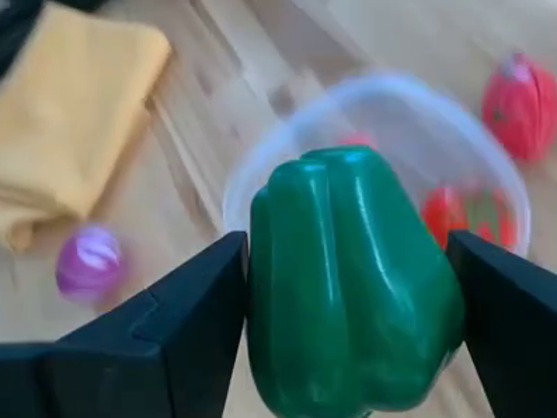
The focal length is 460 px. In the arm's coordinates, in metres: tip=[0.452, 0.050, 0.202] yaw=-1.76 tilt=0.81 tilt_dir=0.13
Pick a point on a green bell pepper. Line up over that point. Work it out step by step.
Green bell pepper: pixel (352, 285)
Where the gripper would land: (353, 251)
Offset right in the image ≈ 0.004 m
Offset up in the image ≈ -0.011 m
Image right, in the arm's axes = (cos(yaw), sin(yaw)) = (cos(-1.76), sin(-1.76)) = (-0.188, -0.982)
Image up, in the arm's axes = (-sin(yaw), cos(yaw)) = (0.982, -0.188)
Move = offset right × image right + offset up × image up = 0.004 × (-0.188, -0.982) + (-0.011) × (0.982, -0.188) = (-0.012, -0.002) m
New position = tip + move = (0.452, 0.050) + (-0.012, -0.002) = (0.440, 0.048) m
Distance to move = √((-0.012)² + (-0.002)²) = 0.012 m
Already lined up (within 0.02 m)? 0.012 < 0.02, so yes
